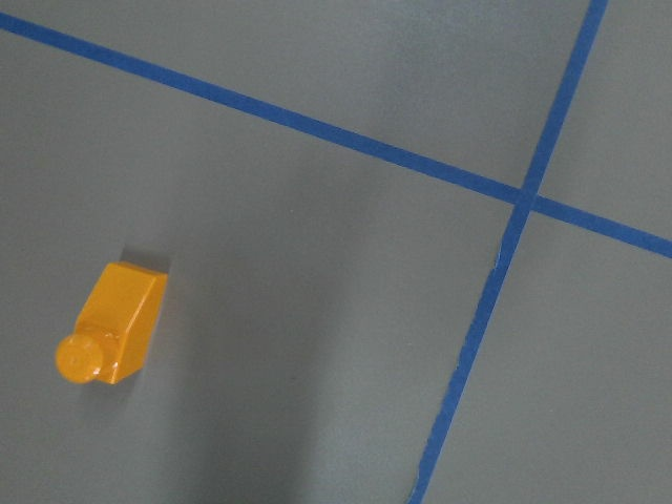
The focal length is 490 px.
(1) How far should the jaws open to grab the orange trapezoid located at x=110, y=326?
(1) 4.4 cm (2) 3.1 cm
Solution: (1)
(2) Before I go further, how long is the orange trapezoid located at x=110, y=326?
(1) 11.6 cm (2) 6.8 cm
Solution: (2)
(3) Tell me the distance from the viewpoint to the orange trapezoid located at x=110, y=326.
(1) 27.5 cm (2) 44.8 cm
Solution: (1)
